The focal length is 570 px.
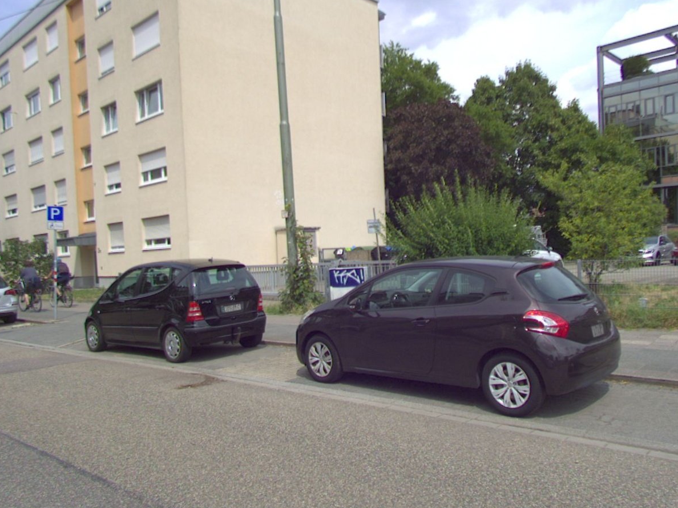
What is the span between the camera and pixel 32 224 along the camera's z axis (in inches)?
1386

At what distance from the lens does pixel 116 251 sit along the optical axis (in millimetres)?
27514

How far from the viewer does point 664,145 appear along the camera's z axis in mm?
43023

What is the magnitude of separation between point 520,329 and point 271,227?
70.6ft

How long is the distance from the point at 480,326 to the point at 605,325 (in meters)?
1.19

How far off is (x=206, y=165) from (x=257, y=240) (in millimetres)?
3902

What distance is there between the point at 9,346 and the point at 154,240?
46.9 ft

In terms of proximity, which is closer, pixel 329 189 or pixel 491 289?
pixel 491 289

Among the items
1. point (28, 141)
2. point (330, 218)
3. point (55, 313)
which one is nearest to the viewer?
point (55, 313)

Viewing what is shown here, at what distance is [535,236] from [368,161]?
17676mm

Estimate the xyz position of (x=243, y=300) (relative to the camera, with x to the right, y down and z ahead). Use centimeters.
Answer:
(-153, 73, 919)

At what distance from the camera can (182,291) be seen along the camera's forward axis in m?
8.56

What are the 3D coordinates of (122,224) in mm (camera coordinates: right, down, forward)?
(-10025, -1334, 26909)

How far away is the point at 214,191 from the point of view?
942 inches

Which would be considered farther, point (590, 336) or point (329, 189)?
point (329, 189)

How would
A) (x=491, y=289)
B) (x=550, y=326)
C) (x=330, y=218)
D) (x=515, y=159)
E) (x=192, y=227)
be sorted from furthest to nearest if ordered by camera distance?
1. (x=515, y=159)
2. (x=330, y=218)
3. (x=192, y=227)
4. (x=491, y=289)
5. (x=550, y=326)

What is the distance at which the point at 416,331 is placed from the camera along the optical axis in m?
5.87

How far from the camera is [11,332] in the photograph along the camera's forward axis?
46.8ft

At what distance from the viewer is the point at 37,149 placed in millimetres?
34661

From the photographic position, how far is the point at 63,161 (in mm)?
31574

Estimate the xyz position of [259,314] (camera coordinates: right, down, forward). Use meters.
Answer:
(-1.32, 0.98, 9.50)

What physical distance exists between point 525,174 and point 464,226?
94.5 feet

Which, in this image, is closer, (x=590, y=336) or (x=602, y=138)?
(x=590, y=336)
